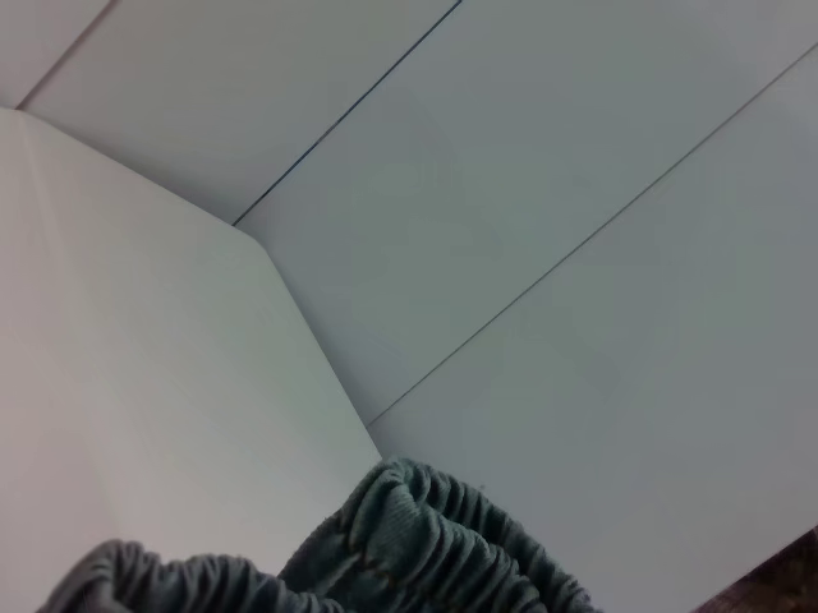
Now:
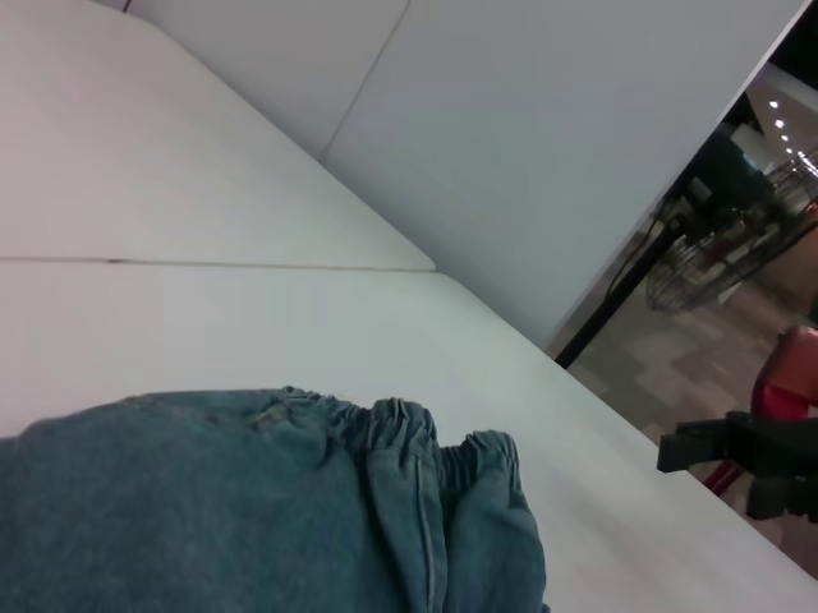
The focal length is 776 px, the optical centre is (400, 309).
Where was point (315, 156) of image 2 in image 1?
[357, 420]
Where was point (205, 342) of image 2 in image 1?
out of view
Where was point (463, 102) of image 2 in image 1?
[517, 429]
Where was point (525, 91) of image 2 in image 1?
[583, 445]
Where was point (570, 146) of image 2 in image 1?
[614, 519]
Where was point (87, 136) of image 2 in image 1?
[130, 413]
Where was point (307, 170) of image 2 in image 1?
[343, 444]
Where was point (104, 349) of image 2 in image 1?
out of view
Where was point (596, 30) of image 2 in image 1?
[669, 414]
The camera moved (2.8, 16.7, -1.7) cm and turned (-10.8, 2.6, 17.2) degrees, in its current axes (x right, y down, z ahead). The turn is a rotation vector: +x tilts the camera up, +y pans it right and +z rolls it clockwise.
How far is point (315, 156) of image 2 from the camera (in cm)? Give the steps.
In image 1: (357, 420)
Lens distortion: small
Without the rotation = (357, 420) rotated by (10.8, -2.6, -17.2) degrees = (335, 288)
Parallax in y = 288 − 156 = 132 px
Pixels from centre = 288 − 309 = -21 px
Depth = (focal length × move down − pixels from centre × move ahead) / parallax = (776 × 16.7 − (-21) × (-1.7)) / 132 = (12959.2 − 35.7) / 132 = 12923.5 / 132 = 97.9 cm
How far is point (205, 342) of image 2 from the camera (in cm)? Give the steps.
In image 1: out of view, so can't triangulate
Depth by eye ≈ 45.6 cm
